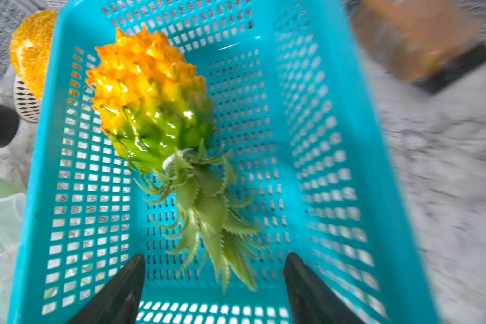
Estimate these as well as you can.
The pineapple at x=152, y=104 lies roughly 11.3 cm from the fingertips.
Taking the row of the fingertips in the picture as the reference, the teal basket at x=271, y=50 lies above it.
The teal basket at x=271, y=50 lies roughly 22.7 cm from the fingertips.
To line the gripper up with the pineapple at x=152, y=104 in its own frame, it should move 4.9 cm to the left and 6.0 cm up.
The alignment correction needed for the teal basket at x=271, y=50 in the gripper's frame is 6.5 cm to the right and 9.7 cm up.
